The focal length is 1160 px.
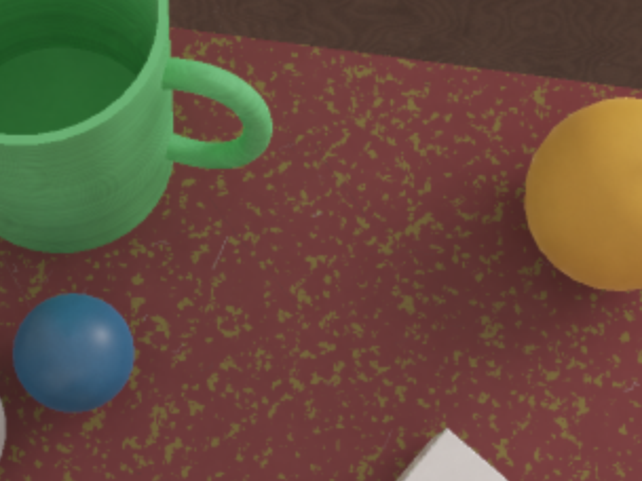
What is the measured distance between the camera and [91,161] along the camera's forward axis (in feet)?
1.205

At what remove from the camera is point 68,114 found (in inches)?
17.99

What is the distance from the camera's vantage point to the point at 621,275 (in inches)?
16.53

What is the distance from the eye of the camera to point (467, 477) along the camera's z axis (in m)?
0.405

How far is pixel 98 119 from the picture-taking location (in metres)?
0.346

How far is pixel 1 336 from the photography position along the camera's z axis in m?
0.431

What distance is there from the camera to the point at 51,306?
39.9 centimetres
